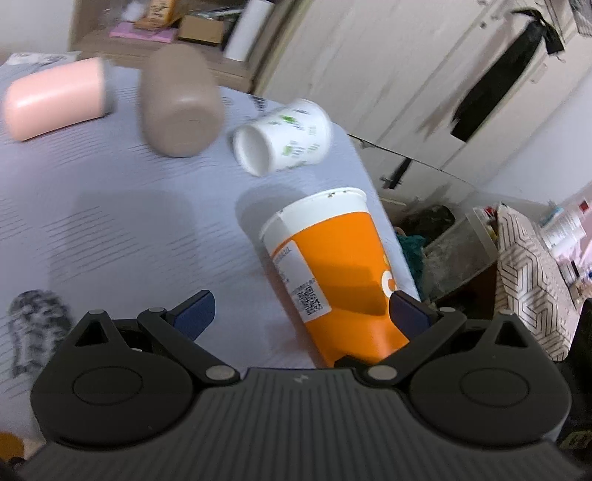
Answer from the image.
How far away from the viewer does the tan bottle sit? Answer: 18.2 cm.
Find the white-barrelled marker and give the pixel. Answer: I don't see a white-barrelled marker.
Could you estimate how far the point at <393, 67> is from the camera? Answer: 56.5 cm.
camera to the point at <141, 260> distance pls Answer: 16.6 cm.
